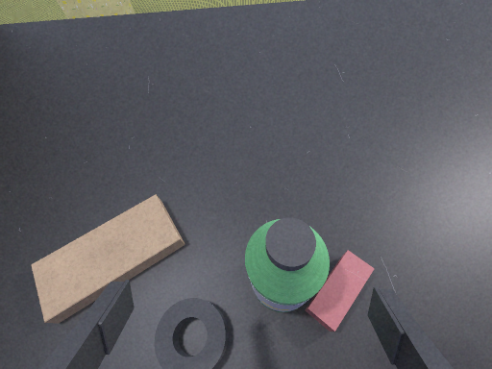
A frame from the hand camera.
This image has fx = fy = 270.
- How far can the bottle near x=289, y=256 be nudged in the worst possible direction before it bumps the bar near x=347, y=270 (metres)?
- 0.004 m
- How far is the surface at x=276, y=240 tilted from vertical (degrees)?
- 90°
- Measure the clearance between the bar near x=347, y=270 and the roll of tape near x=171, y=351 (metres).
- 0.078 m
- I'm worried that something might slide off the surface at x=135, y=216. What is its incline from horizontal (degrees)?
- 0°
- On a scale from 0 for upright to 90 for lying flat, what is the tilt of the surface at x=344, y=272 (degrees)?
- 90°
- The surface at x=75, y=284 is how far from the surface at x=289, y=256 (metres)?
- 0.238 m
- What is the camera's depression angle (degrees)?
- 61°
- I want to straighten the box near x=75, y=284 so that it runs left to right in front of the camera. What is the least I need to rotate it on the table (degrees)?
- 33°
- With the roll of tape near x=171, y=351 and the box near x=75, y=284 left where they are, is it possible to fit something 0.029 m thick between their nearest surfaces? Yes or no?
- yes
